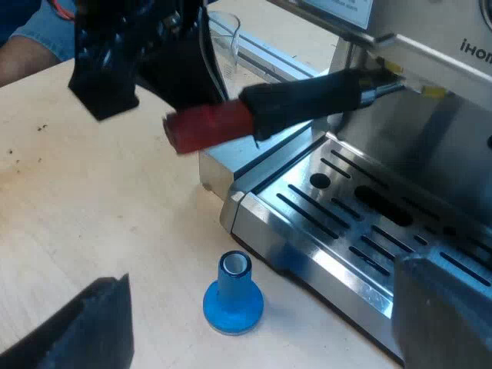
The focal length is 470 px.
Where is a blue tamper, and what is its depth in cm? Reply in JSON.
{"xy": [232, 297], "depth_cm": 36.1}
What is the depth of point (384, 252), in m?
0.381
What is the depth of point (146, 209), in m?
0.469
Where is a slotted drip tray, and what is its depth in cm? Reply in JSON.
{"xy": [361, 207], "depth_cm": 41.0}
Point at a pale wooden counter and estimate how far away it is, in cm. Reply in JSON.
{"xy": [92, 192], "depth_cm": 48.1}
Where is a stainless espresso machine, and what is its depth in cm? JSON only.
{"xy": [453, 31], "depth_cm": 22.5}
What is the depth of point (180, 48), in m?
0.236
